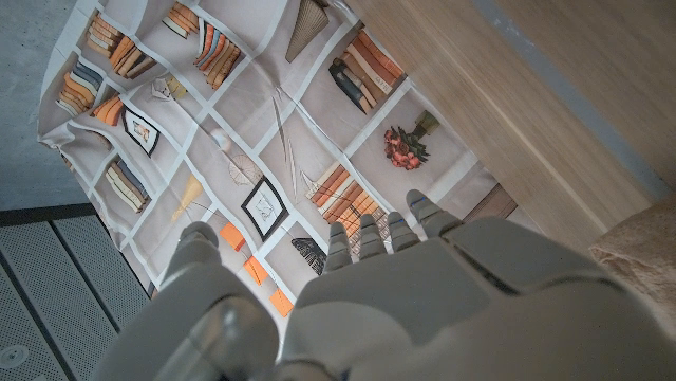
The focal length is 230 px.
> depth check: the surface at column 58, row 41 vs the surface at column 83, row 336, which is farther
The surface at column 83, row 336
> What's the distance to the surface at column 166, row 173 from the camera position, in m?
0.646 m
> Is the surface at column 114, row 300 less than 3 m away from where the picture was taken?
Yes
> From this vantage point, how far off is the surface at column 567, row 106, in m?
0.205 m
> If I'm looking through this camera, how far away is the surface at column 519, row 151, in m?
0.319 m
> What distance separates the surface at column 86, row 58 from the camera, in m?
0.693 m
